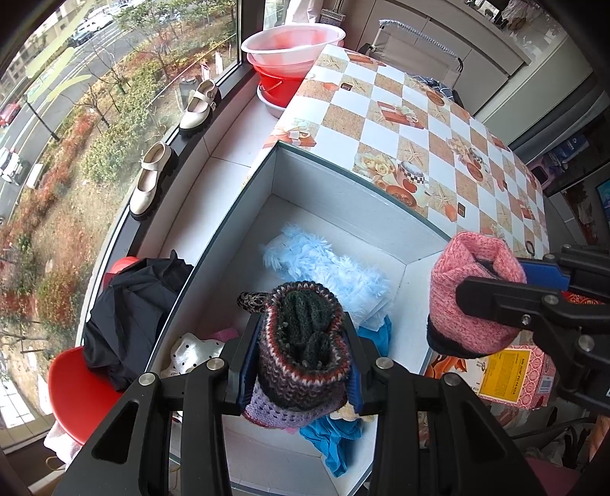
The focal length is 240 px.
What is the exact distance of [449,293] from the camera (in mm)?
95

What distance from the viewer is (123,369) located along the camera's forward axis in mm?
340

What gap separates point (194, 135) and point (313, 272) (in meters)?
0.76

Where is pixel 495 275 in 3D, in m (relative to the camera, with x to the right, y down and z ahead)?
(0.093, 0.007, 0.082)

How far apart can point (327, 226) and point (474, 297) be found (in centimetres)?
21.1

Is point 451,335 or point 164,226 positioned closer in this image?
point 451,335

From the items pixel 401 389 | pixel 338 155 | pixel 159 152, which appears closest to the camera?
pixel 401 389

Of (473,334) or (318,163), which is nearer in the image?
(473,334)

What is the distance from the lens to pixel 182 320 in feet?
0.55

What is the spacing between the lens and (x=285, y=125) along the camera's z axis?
1.015 ft

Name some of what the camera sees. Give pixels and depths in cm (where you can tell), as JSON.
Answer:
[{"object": "worktop", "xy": [419, 126], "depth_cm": 35.9}, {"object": "fluffy cloth", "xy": [328, 267], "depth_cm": 21.5}, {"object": "window sill", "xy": [229, 137]}, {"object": "box", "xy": [343, 198], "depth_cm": 22.8}]

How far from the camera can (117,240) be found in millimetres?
563

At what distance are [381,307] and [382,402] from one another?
0.14 meters

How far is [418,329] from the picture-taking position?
20.0cm

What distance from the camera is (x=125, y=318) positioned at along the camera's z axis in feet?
1.14

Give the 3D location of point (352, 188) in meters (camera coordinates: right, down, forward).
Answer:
(0.049, -0.066, 0.205)

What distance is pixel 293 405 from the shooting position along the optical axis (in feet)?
0.26

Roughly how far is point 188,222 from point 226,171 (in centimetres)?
25.6
